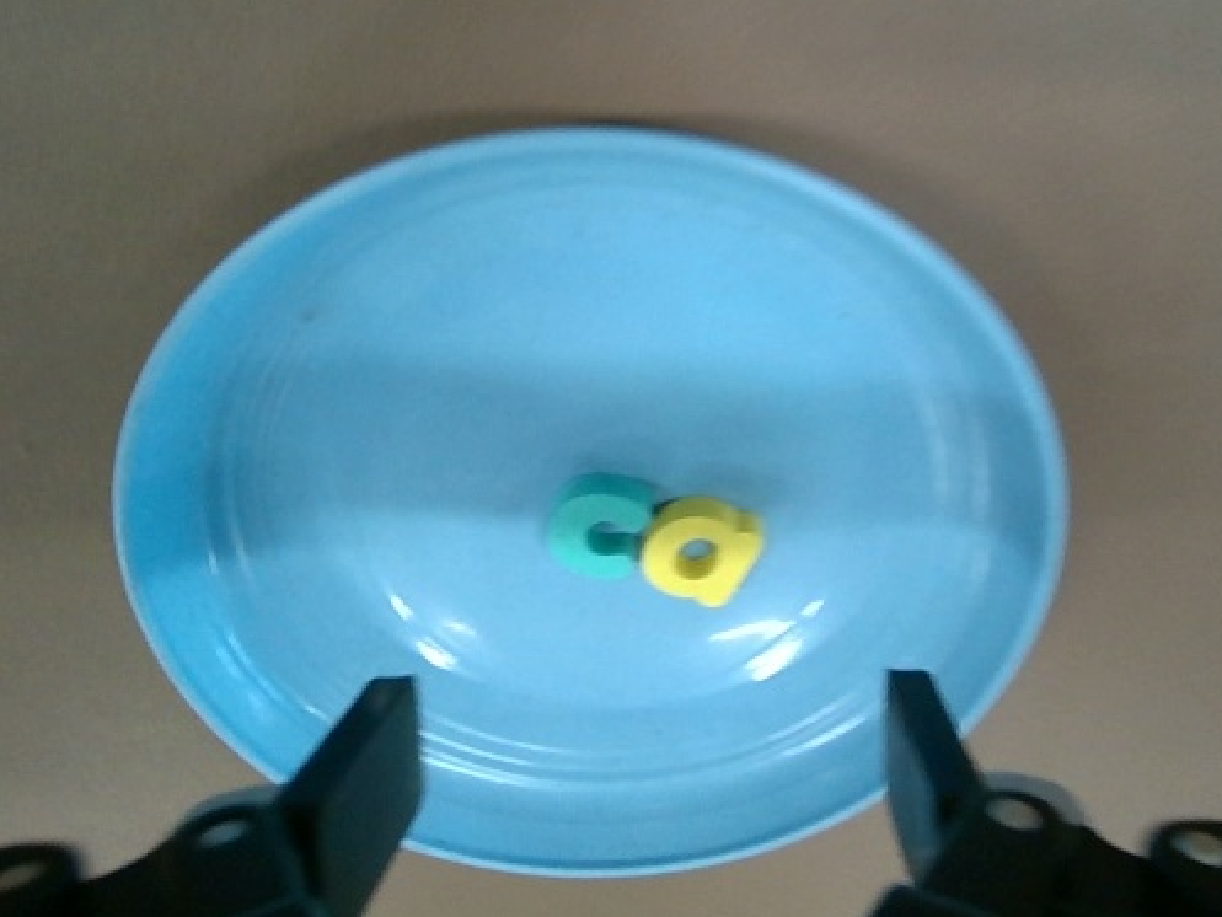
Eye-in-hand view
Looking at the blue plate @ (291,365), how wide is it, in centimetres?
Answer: 19.2 cm.
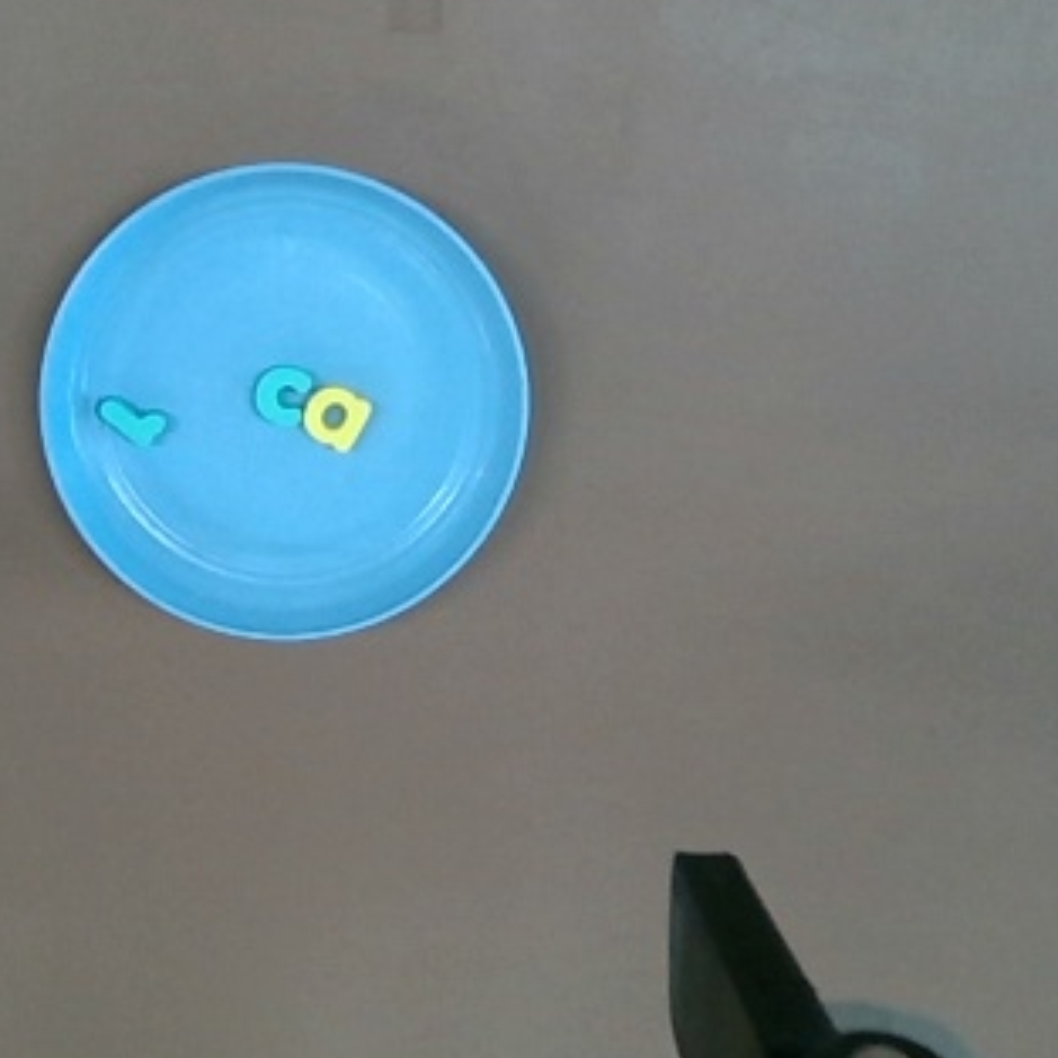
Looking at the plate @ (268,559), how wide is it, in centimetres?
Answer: 20.0 cm.
